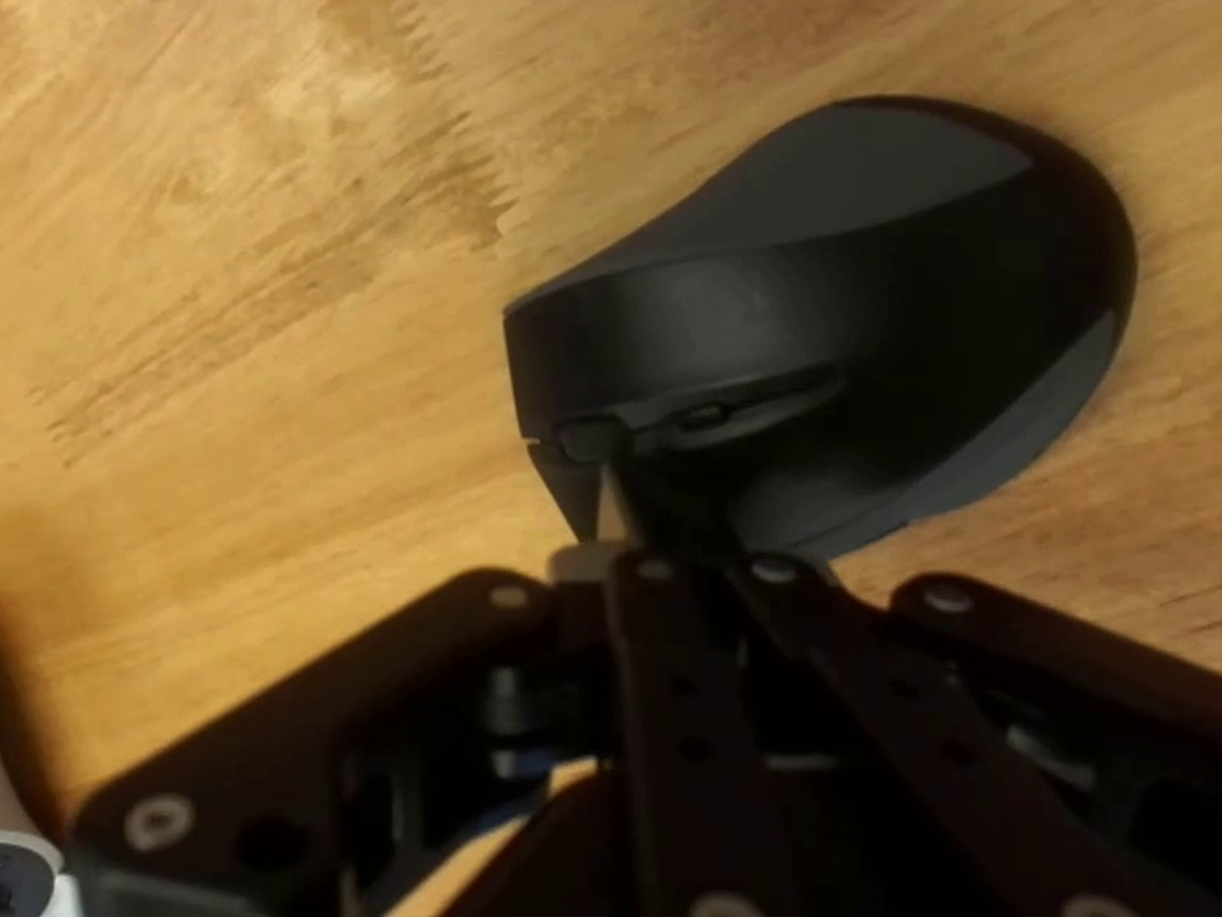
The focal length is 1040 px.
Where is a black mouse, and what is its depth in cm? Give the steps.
Pixel: (827, 350)
Edge pixels: (567, 519), (1095, 169)
Span in the image = √((1095 - 567)² + (519 - 169)²) = 633 px
Physical span ≈ 10.1 cm
Distance from the camera = focal length × physical span / span in the image = 1040 × 10.1 / 633 = 16.6 cm
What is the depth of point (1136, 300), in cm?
16.9
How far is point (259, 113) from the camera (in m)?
0.217
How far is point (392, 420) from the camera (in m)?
0.225
